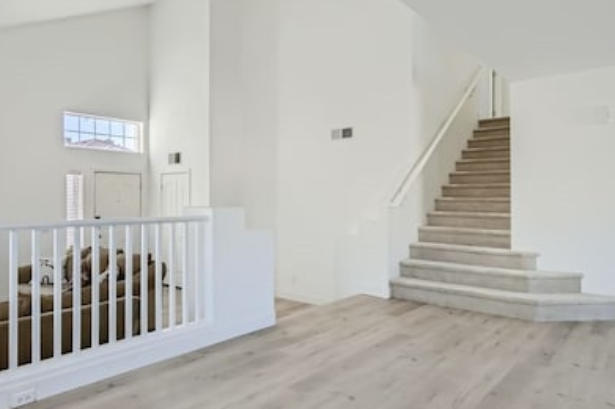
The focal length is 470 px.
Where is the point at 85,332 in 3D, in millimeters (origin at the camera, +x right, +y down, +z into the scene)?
(-1489, 857, 3005)

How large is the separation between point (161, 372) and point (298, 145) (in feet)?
16.3

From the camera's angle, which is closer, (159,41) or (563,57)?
(563,57)

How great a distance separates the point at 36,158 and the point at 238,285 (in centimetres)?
514

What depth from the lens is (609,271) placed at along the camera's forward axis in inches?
201

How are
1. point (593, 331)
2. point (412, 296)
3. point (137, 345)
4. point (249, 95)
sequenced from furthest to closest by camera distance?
point (249, 95) → point (412, 296) → point (593, 331) → point (137, 345)

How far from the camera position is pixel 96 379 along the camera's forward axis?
2762 mm

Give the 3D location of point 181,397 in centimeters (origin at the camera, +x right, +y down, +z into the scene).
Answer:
(-73, 110, 264)

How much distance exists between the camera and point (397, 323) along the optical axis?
4470 mm

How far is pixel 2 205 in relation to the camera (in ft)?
21.9

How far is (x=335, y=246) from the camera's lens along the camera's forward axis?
6.95 m

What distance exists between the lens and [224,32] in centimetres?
805

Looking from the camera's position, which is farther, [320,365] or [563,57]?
[563,57]

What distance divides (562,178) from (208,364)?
423 centimetres

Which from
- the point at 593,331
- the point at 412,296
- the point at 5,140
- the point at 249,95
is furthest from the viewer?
the point at 249,95

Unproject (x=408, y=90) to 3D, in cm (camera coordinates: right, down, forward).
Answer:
(128, -150, 634)

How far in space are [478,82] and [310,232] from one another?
147 inches

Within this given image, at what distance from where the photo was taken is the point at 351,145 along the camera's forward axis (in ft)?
22.5

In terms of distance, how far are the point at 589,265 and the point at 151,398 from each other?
462cm

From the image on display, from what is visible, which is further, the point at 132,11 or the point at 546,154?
the point at 132,11

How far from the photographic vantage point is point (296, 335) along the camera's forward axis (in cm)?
392

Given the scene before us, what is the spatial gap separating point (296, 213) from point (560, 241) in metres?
3.56

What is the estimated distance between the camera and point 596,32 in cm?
398
